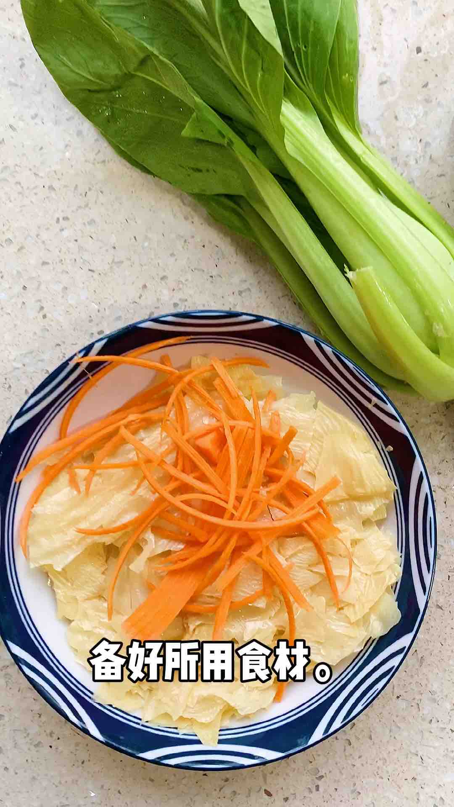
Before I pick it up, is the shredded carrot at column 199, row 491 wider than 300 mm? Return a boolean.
false

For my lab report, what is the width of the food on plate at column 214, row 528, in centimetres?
approx. 17.1 cm

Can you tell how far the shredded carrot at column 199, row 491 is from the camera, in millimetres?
approx. 383 mm

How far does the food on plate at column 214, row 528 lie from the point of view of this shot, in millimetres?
approx. 381 mm

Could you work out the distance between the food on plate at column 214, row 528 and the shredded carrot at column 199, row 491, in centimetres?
approx. 1.7 cm

